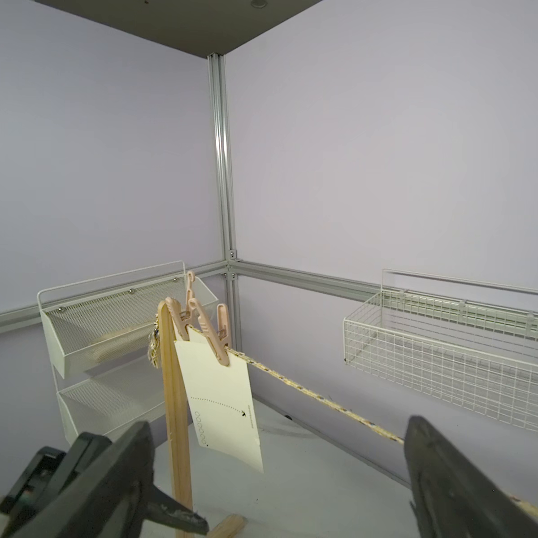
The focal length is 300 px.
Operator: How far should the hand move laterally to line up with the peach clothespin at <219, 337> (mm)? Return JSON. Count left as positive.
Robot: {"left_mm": 60}
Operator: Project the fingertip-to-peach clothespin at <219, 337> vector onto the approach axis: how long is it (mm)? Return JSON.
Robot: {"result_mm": 183}
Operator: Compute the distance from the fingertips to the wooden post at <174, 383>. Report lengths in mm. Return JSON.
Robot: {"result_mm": 377}
